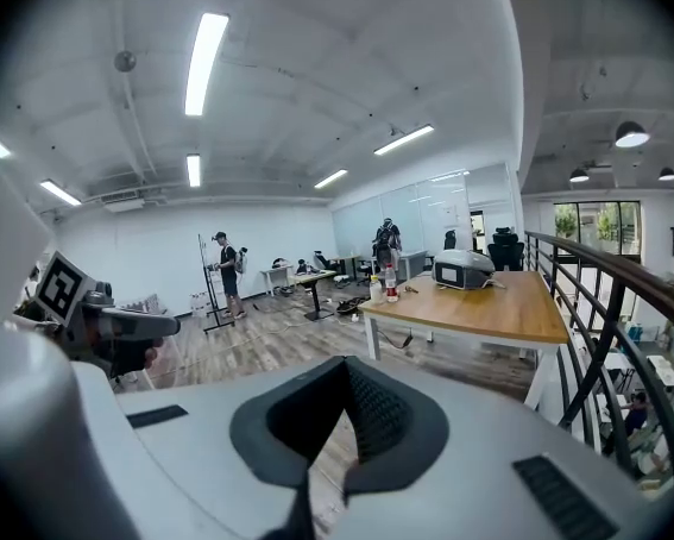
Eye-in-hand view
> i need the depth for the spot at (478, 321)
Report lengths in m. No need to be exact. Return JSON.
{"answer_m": 0.6}
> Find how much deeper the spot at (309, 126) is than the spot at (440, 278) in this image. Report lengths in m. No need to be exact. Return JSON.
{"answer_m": 2.1}
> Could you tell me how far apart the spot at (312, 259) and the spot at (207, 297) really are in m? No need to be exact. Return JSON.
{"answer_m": 3.3}
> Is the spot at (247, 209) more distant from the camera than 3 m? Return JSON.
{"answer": true}
